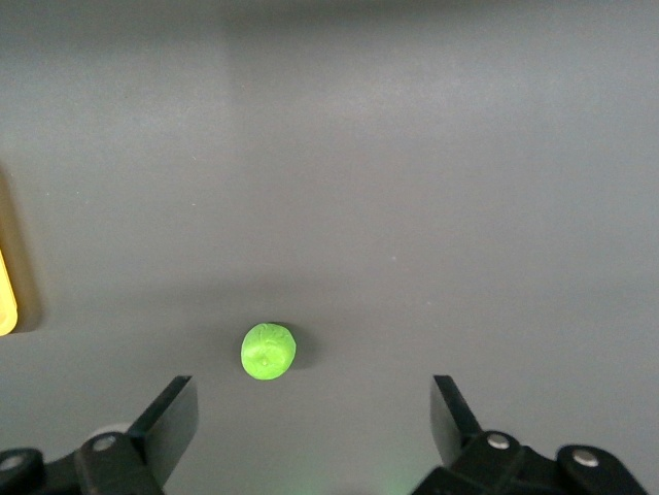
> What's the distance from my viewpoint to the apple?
0.539m
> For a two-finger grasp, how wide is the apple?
0.076m
